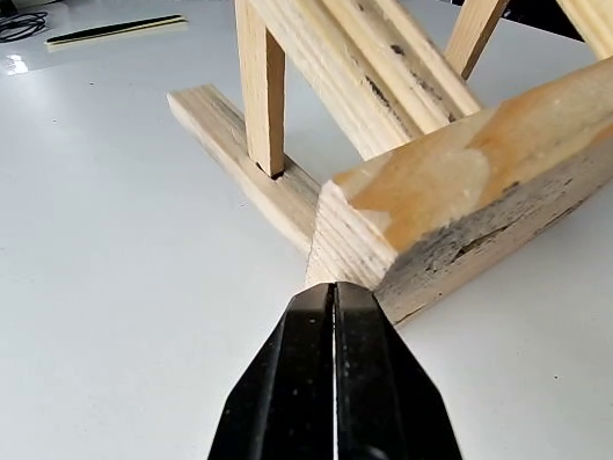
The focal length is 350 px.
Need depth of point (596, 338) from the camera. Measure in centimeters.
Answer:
19 cm
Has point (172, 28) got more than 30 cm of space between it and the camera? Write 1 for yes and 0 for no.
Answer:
1
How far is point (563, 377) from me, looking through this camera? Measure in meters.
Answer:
0.17 m
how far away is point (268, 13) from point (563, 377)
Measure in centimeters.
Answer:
22 cm
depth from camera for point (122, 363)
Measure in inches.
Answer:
7 in
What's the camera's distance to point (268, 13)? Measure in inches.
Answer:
6 in
